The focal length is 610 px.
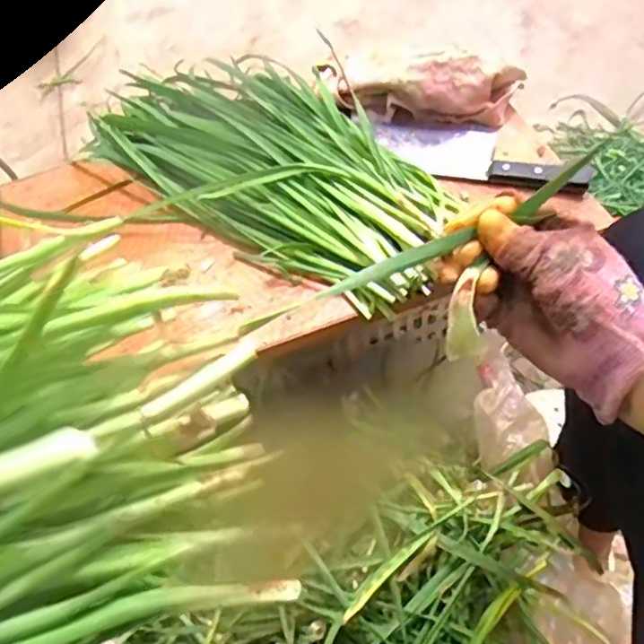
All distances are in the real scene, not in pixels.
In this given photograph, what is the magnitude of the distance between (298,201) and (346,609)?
15.23 inches

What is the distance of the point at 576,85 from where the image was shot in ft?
4.05

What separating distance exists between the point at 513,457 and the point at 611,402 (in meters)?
0.28

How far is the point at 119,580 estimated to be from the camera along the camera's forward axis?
10.16 inches

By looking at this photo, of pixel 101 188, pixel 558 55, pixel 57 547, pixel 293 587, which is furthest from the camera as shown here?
pixel 558 55

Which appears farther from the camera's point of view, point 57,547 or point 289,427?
point 289,427

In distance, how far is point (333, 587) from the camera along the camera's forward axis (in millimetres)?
553

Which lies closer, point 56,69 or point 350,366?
point 350,366

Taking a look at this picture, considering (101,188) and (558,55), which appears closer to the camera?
(101,188)

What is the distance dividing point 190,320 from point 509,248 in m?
0.35

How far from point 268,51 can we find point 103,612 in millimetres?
1311

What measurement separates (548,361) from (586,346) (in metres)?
0.03

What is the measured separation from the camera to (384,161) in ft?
2.04

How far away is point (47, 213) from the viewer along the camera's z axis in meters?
0.69

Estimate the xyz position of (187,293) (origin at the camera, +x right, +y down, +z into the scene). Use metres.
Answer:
(-0.057, -0.012, 0.257)

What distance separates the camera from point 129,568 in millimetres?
257

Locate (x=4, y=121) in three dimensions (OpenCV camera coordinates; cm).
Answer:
(-67.4, -42.6, 128.6)

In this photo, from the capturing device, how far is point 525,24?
132.9cm

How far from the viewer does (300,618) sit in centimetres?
57.6

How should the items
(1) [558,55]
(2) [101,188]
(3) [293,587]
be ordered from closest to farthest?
(3) [293,587]
(2) [101,188]
(1) [558,55]

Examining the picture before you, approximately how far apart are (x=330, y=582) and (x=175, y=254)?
1.201ft

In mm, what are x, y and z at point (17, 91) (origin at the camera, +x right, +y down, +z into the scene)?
(-671, -509, 1334)

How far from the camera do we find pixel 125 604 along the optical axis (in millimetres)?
258
